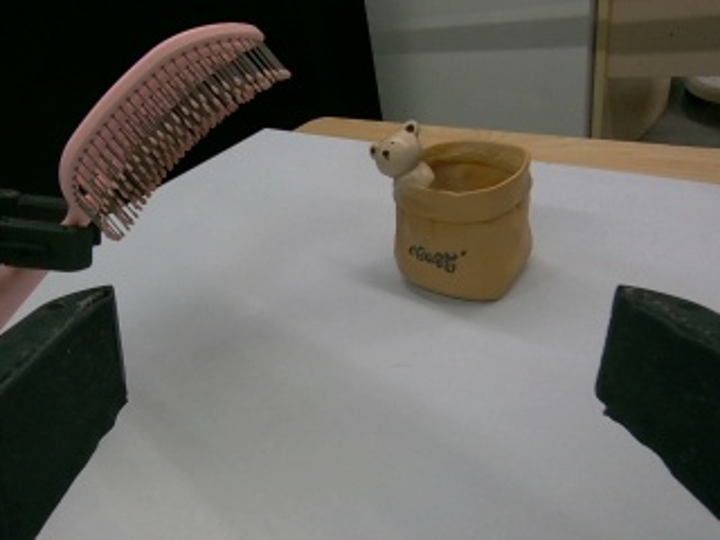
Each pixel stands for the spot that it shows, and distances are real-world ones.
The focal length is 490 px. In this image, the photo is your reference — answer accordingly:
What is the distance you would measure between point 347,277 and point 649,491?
211mm

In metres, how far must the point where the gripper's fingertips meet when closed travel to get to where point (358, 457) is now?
0.15

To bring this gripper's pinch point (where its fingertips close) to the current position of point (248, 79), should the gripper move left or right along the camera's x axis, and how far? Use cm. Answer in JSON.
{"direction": "left", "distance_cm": 4.9}

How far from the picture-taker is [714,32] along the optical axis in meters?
1.17

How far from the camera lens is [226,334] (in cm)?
32.9

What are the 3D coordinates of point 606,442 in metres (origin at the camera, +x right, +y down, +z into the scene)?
(0.105, 0.074, 0.220)

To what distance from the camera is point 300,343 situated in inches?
12.07

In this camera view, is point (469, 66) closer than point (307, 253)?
No

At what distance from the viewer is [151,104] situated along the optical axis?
0.20 meters

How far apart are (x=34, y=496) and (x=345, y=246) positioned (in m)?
0.33

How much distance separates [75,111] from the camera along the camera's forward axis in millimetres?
1077

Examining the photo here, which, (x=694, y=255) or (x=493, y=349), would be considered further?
(x=694, y=255)

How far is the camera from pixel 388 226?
401 mm

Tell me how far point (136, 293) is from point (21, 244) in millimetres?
183

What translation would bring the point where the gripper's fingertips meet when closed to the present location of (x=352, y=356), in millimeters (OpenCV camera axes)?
(-3, 45, 177)

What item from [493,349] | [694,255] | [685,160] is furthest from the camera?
[685,160]

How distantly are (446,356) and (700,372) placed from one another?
200mm

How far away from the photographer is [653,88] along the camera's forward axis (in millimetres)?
1637

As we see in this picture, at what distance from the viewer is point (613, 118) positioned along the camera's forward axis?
1449 mm

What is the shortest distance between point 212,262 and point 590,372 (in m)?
0.29

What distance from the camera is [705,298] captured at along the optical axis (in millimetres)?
275

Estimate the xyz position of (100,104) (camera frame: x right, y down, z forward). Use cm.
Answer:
(-11.0, -7.0, 19.6)

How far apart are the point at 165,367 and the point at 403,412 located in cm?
16.3

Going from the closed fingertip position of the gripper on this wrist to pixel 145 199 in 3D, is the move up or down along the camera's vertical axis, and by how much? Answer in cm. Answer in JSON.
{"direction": "up", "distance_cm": 4.2}

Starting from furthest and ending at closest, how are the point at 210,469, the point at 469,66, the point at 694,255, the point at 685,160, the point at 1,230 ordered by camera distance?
the point at 469,66, the point at 685,160, the point at 694,255, the point at 210,469, the point at 1,230

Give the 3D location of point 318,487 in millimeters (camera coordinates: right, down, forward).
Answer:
(-20, 101, 225)

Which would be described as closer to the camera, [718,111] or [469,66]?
[469,66]
